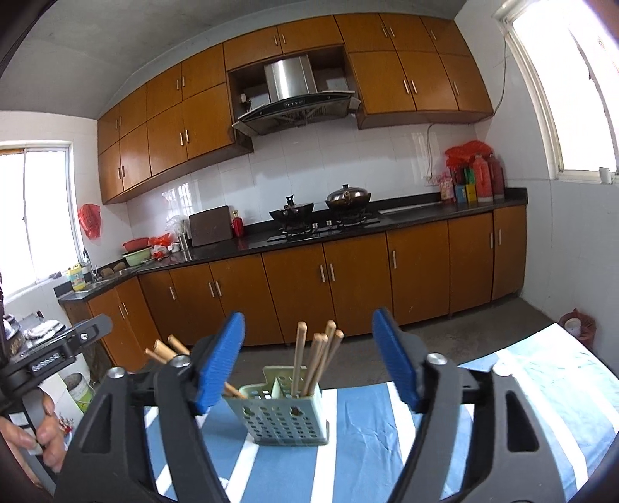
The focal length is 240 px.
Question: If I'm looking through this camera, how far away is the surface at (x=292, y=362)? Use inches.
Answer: about 54.6 inches

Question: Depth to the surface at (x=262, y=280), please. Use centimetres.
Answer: about 141.8 centimetres

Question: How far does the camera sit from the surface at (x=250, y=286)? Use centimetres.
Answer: about 143.4 centimetres

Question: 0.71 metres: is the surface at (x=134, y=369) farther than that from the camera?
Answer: yes

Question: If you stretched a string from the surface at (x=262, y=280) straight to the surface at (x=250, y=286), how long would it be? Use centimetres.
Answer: about 8.9 centimetres

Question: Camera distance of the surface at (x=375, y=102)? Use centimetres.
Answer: about 128.3 centimetres

